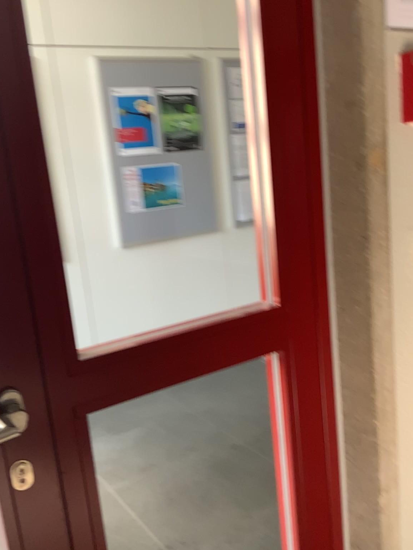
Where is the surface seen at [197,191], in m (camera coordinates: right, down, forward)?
(-0.07, -0.61, 4.11)

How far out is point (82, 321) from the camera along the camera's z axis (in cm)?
377

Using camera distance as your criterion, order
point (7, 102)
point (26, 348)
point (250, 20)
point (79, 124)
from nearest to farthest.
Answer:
point (7, 102) < point (26, 348) < point (250, 20) < point (79, 124)

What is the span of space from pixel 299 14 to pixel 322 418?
0.80 metres

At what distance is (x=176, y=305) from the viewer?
412cm

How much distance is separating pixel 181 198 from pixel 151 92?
75 cm

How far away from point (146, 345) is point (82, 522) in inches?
11.9

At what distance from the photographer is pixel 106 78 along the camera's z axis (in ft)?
11.9

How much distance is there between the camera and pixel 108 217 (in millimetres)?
3731

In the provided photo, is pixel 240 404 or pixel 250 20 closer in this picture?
pixel 250 20

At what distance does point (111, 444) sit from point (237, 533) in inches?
39.1

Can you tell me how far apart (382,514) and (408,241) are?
588 mm

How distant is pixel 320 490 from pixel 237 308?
1.58 ft

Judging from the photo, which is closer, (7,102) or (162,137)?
(7,102)

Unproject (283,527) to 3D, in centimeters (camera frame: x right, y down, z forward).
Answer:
(16, 54, 121)

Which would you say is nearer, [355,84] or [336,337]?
[355,84]

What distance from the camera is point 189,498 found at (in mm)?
2374

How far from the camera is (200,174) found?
162 inches

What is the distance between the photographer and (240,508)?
2.27 metres

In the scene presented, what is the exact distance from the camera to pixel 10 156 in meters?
0.79

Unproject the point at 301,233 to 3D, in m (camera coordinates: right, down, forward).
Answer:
(0.19, -0.08, 1.11)

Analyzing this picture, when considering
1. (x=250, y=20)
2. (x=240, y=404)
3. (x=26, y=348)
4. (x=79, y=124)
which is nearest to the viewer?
(x=26, y=348)

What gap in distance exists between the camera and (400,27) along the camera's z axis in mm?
1130
